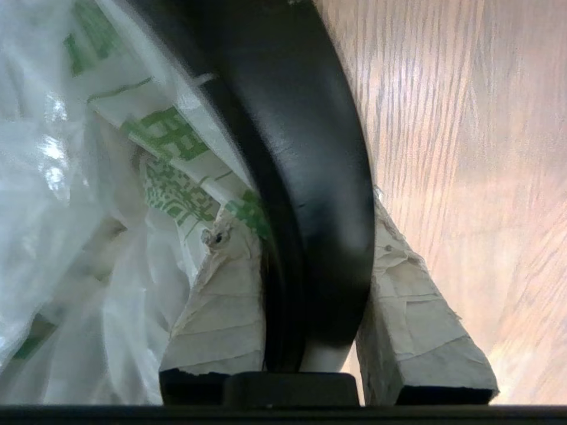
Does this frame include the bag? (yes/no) yes
